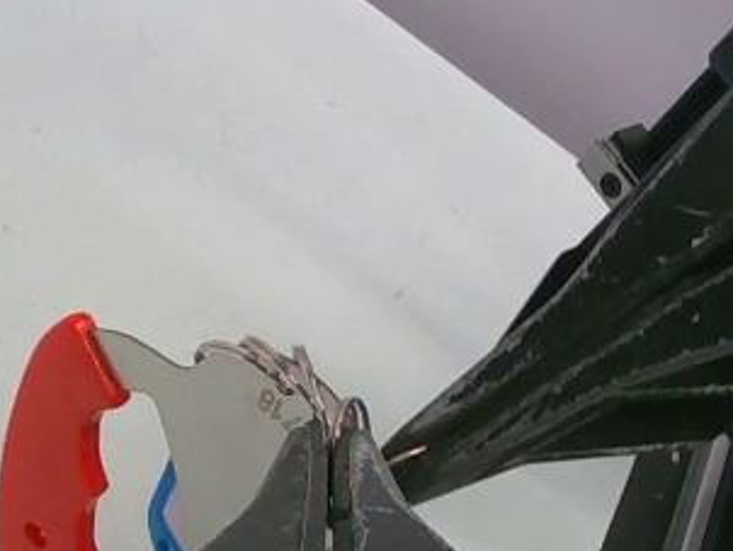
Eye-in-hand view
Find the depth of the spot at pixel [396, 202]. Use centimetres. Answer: 60.1 centimetres
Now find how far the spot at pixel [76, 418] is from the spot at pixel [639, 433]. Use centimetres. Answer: 11.8 centimetres
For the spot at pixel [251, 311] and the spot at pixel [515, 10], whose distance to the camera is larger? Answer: The spot at pixel [515, 10]
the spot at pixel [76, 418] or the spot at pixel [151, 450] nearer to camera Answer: The spot at pixel [76, 418]
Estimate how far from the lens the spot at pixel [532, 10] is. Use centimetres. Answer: 79.0 centimetres
